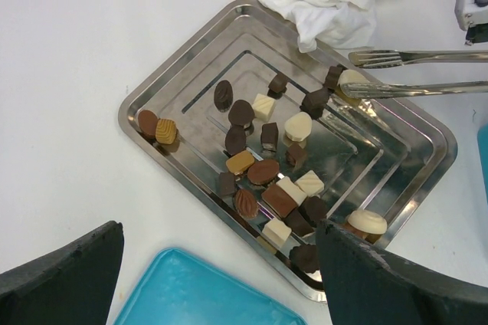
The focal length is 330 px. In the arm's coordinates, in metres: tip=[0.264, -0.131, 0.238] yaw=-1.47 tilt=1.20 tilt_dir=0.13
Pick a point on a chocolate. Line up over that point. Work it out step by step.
Chocolate: at (223, 93)
Going straight down, the gripper lands at: (237, 266)
Error right in the picture ≈ -0.012 m
Error up in the picture ≈ 0.209 m
Picture right, in the arm's axes = (cos(yaw), sin(yaw)) = (cos(-1.47), sin(-1.47)) = (0.101, -0.995)
Picture up, in the arm's axes = (-sin(yaw), cos(yaw)) = (0.995, 0.101)
Move = error right × picture right + error up × picture up = -0.012 × (0.101, -0.995) + 0.209 × (0.995, 0.101) = (0.207, 0.033) m
Target = tip + move = (0.264, -0.131) + (0.207, 0.033) = (0.471, -0.098) m
Distance to move = √(0.207² + 0.033²) = 0.210 m
Already lined up (within 0.02 m)? 0.210 ≥ 0.02, so no
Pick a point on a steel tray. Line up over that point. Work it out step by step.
Steel tray: at (381, 147)
Going straight down, the gripper lands at: (237, 266)
Error right in the picture ≈ 0.174 m
Error up in the picture ≈ 0.134 m
Picture right, in the arm's axes = (cos(yaw), sin(yaw)) = (cos(-1.47), sin(-1.47)) = (0.101, -0.995)
Picture up, in the arm's axes = (-sin(yaw), cos(yaw)) = (0.995, 0.101)
Move = error right × picture right + error up × picture up = 0.174 × (0.101, -0.995) + 0.134 × (0.995, 0.101) = (0.151, -0.160) m
Target = tip + move = (0.264, -0.131) + (0.151, -0.160) = (0.415, -0.291) m
Distance to move = √(0.151² + (-0.160)²) = 0.220 m
Already lined up (within 0.02 m)? 0.220 ≥ 0.02, so no
